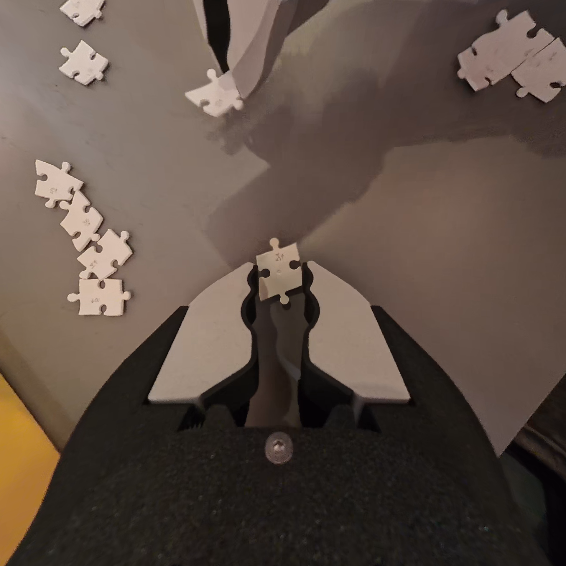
[request] Less than 10 centimetres from the camera: is that where point (543, 78) is? Yes or no?
[reply] no
[request] What is the depth separation between point (428, 303) and point (531, 436), the farther of the two? [cm]
[reply] 3.3 centimetres
[request] camera to point (240, 320) distance pls
[cm]
[reply] 8.6 centimetres
